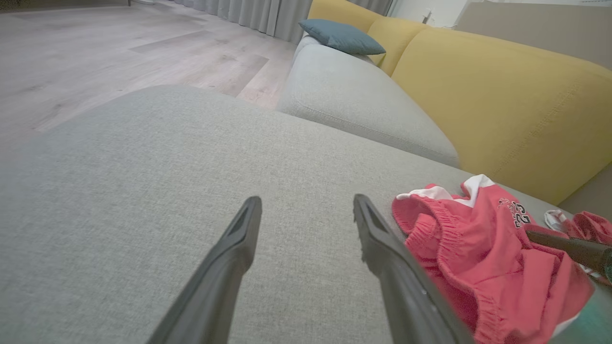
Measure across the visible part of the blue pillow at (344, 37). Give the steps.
Real size ≈ 64.9 cm
Edge pixels: (300, 21), (385, 52)
Apparent size = √((385 − 300)² + (52 − 21)²) = 90 px
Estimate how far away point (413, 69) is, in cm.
123.1
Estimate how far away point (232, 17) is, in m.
3.169
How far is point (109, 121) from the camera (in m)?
0.268
